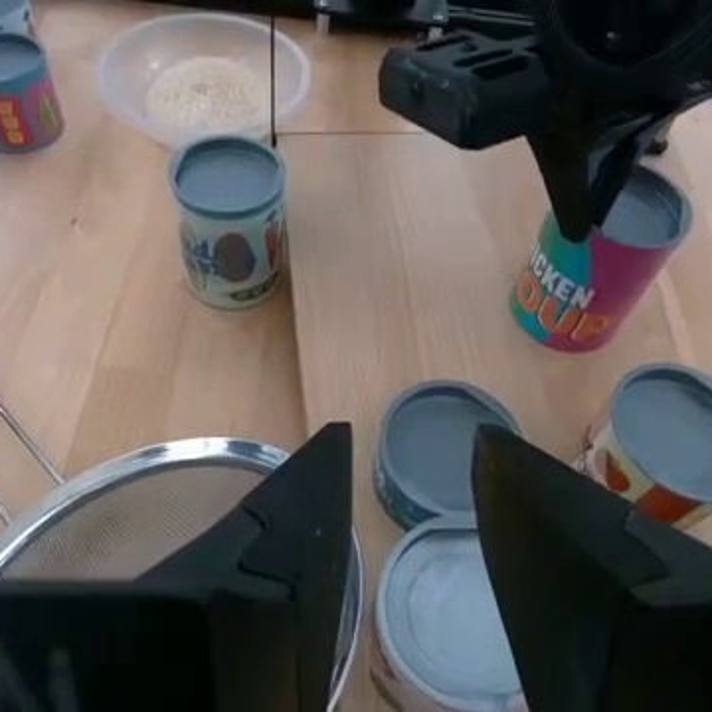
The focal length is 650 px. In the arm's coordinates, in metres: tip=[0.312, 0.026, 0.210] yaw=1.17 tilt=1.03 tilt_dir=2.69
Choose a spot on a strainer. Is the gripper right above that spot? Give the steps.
Strainer: pixel (119, 517)
Where the gripper would land: (334, 706)
Gap right in the image ≈ -0.105 m
Gap up in the image ≈ 0.075 m
Image right, in the arm's axes = (cos(yaw), sin(yaw)) = (cos(1.17), sin(1.17)) = (0.390, 0.921)
Image up, in the arm's axes = (-sin(yaw), cos(yaw)) = (-0.921, 0.390)
Move = gap right × image right + gap up × image up = -0.105 × (0.390, 0.921) + 0.075 × (-0.921, 0.390) = (-0.110, -0.067) m
Target = tip + move = (0.312, 0.026) + (-0.110, -0.067) = (0.202, -0.041) m
Distance to move = √((-0.110)² + (-0.067)²) = 0.129 m
Lined up (within 0.02 m)? 0.129 ≥ 0.02, so no
